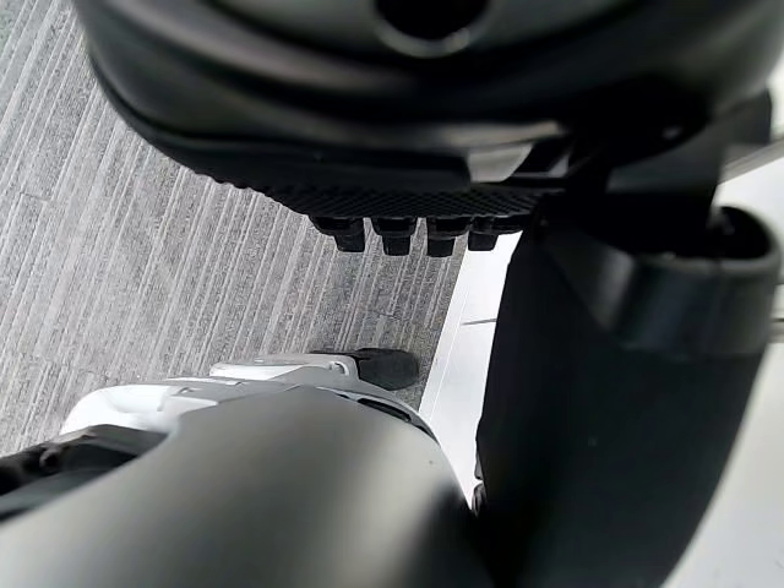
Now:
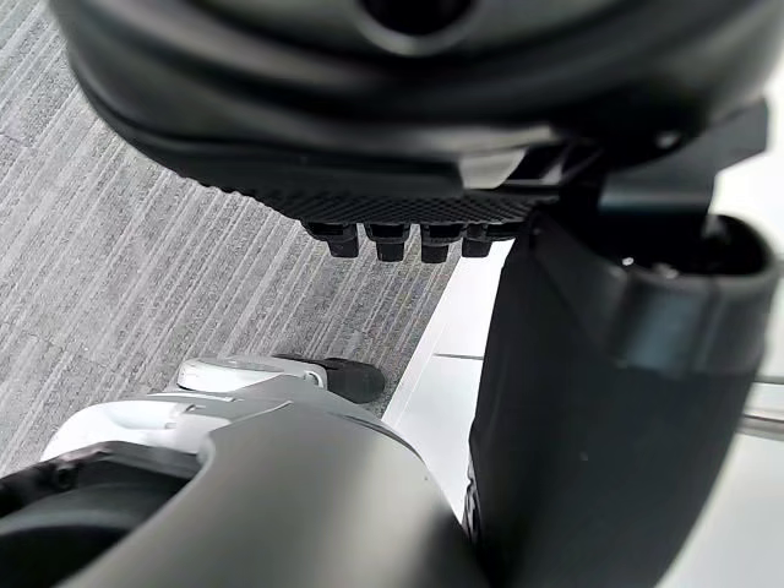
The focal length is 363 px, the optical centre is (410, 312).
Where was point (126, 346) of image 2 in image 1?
[173, 367]
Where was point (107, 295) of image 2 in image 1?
[146, 324]
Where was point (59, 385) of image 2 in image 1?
hidden
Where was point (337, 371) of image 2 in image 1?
[369, 361]
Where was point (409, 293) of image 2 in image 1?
[428, 270]
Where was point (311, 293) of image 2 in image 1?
[331, 286]
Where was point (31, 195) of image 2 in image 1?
[60, 244]
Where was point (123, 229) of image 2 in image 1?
[147, 259]
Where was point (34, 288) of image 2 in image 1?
[82, 329]
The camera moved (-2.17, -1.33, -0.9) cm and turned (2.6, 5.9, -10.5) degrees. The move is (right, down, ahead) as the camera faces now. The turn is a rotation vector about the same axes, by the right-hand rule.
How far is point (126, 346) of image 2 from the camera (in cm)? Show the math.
Match in image 1: (173, 367)
Lens distortion: small
Without the rotation = (173, 367) rotated by (-2.6, -5.9, 10.5) degrees = (106, 337)
Shift in x = 106 - 126 = -20 px
Pixels from centre = 106 - 410 = -304 px
Depth = (focal length * move right - pixels from centre * move ahead) / shift = (363 * (-2.17) - (-304) * (-0.9)) / (-20) = (-787.71 - 273.6) / (-20) = -1061.31 / (-20) = 53.1 cm
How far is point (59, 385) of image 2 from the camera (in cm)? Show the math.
Match in image 1: hidden, so can't triangulate
Estimated depth ~ 51.1 cm
